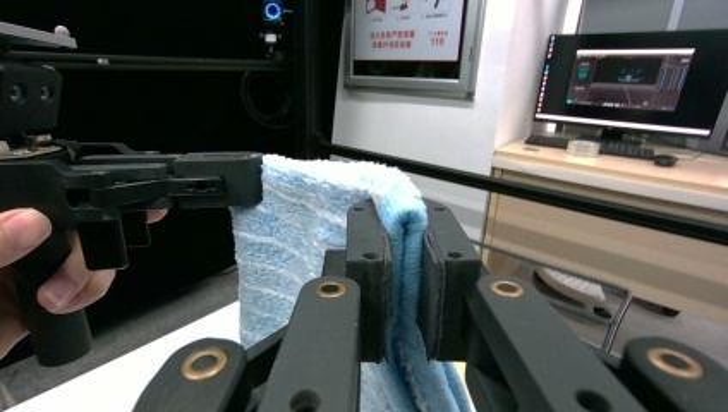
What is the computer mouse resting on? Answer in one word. Desk
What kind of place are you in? An indoor lab or office
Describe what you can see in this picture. A black gripper in the foreground pinches a light blue and white cloth that a second, hand-held gripper on the left is also holding, with a desk, a monitor and a framed poster in the background.
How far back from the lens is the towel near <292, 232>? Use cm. 16.8
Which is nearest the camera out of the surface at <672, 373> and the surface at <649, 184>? surface at <672, 373>
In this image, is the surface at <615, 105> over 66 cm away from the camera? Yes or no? yes
